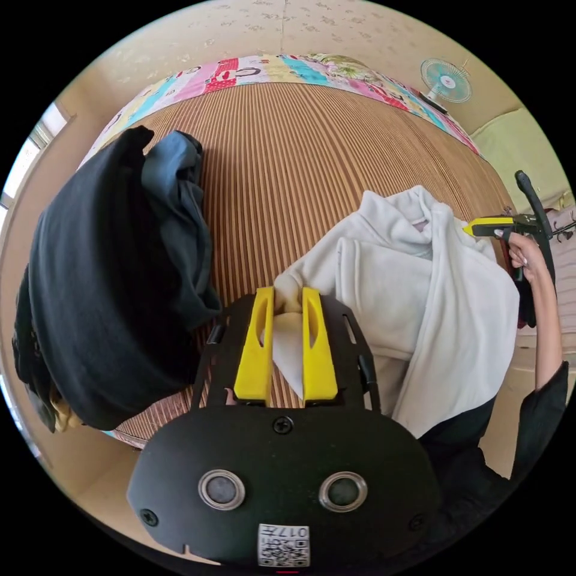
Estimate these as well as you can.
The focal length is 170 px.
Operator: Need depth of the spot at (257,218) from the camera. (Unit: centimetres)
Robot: 17.9
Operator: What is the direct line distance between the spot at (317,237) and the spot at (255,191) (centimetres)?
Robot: 9.5
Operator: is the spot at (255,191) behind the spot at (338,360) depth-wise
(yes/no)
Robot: yes
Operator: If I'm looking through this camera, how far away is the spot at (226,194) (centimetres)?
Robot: 18.0
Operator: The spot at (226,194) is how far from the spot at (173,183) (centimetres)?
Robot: 6.8
